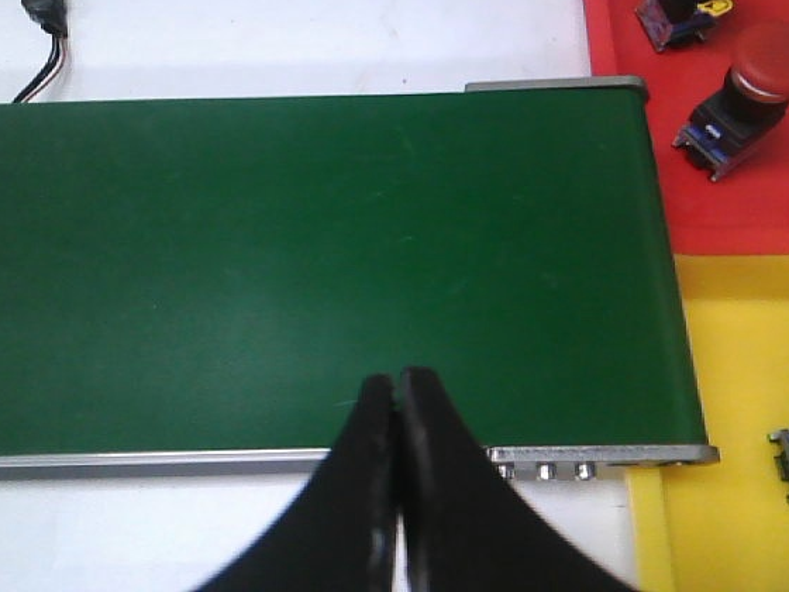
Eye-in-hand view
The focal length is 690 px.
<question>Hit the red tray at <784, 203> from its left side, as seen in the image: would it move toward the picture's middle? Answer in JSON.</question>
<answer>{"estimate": "no"}</answer>
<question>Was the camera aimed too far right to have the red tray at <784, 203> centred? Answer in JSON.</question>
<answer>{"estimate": "no"}</answer>
